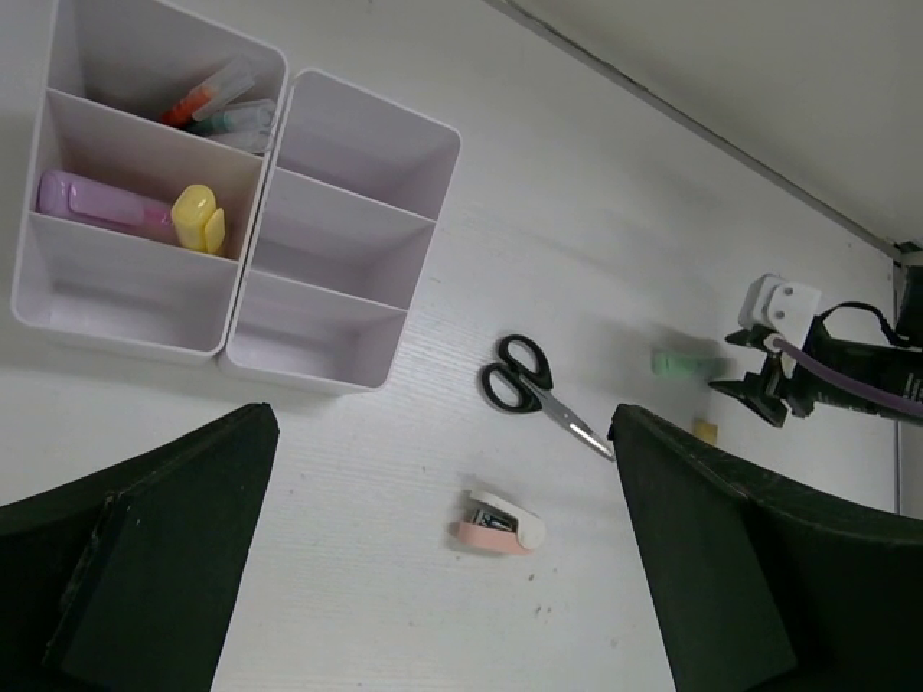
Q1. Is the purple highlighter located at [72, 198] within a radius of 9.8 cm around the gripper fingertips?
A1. no

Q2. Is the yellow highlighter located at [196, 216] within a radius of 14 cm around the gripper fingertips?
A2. no

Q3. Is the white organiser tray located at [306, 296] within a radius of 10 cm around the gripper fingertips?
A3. no

